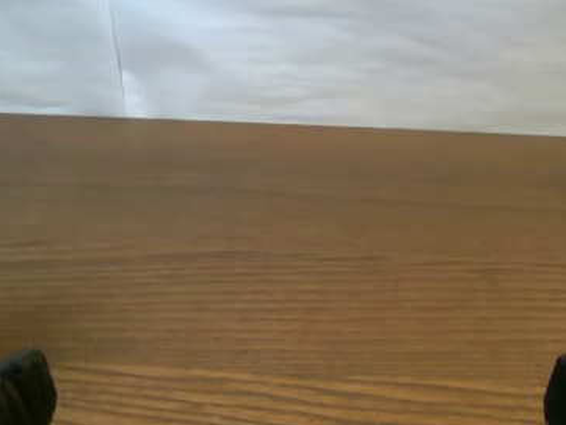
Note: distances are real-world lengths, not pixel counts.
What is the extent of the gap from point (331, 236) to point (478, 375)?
0.17 metres

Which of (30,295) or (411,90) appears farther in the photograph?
(411,90)

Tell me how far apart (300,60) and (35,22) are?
30.3 cm

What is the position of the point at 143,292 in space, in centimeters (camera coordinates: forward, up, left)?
(37.1, -5.8, 10.0)

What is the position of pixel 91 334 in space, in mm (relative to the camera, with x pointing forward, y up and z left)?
(337, -80, 125)

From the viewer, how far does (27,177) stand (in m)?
0.51

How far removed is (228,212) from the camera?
0.46m

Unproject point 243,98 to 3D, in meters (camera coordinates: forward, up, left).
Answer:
(0.619, 0.137, 0.046)

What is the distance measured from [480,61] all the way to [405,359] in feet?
1.29

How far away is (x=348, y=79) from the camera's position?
23.53 inches

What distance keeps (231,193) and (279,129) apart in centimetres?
15.9

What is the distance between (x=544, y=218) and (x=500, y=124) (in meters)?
0.19

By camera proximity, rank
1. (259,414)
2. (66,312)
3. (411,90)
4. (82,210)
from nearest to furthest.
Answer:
(259,414)
(66,312)
(82,210)
(411,90)

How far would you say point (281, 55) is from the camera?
1.928 ft

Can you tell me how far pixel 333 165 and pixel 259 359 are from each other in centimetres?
27.3

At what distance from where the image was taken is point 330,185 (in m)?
0.50

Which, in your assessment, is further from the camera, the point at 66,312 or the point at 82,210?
the point at 82,210

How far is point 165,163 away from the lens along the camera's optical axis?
0.54 metres

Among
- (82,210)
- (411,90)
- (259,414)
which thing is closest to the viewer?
(259,414)

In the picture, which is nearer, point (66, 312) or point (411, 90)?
point (66, 312)

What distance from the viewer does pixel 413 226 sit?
1.469 feet

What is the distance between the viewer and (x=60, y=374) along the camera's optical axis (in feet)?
1.01

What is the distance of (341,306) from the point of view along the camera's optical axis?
36.2 centimetres
